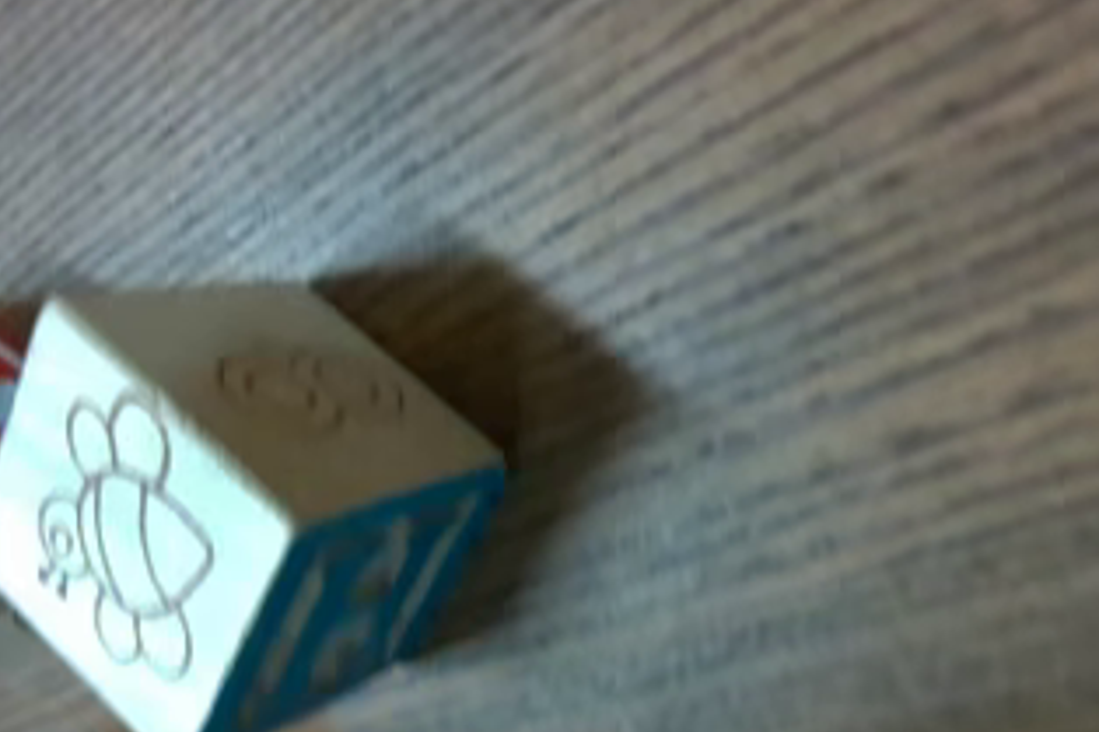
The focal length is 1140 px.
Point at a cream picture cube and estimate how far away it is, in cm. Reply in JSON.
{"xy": [246, 488], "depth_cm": 8.5}
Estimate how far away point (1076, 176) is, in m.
0.081
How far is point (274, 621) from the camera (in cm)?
9.1
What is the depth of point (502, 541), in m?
0.112
